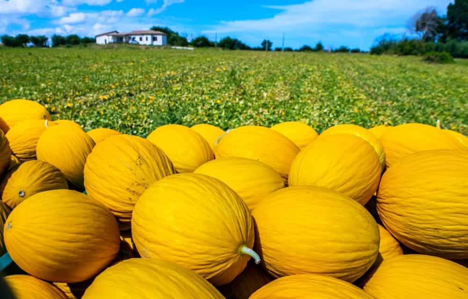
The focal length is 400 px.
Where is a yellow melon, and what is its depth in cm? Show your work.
Location: (315, 234)
Opposite edges: (255, 222), (377, 246)
Span in pixels = √((377 - 255)² + (246 - 222)²) = 124 px
True span ≈ 22.0 cm
Distance from the camera = focal length × true span / span in pixels = 400 × 22.0 / 124 = 71.0 cm
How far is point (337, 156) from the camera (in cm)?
72.6
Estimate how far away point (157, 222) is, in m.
0.704
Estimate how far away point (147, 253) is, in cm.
70.6
